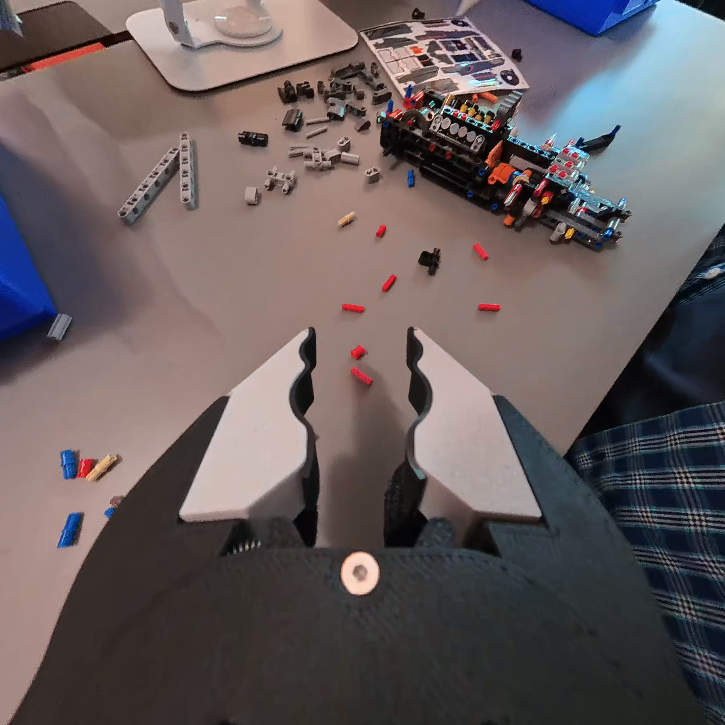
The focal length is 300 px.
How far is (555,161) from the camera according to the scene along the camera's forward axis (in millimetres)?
247

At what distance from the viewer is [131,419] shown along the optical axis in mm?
184

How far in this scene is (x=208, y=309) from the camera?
0.706 ft

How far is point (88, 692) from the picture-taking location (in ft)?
0.125

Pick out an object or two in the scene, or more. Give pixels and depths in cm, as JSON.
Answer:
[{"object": "partly built Lego model", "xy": [502, 164], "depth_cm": 26.1}, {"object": "sticker sheet", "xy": [443, 54], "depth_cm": 35.5}, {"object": "grey table", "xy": [235, 274], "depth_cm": 22.8}]

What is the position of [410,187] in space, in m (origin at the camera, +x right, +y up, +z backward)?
(0.044, 0.159, -0.275)

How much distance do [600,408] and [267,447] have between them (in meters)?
0.240

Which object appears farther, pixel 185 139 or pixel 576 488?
pixel 185 139

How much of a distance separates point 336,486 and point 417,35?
0.514m

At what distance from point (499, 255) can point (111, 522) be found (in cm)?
27.9

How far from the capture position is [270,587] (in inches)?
1.87

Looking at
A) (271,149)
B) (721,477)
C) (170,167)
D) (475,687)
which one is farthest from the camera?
(271,149)

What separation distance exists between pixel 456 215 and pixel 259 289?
0.589 ft

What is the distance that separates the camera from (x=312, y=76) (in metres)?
0.330

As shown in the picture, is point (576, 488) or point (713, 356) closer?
point (576, 488)

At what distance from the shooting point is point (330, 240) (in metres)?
0.247

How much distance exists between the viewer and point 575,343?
0.735ft

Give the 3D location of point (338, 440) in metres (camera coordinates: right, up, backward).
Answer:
(-0.015, -0.048, -0.187)
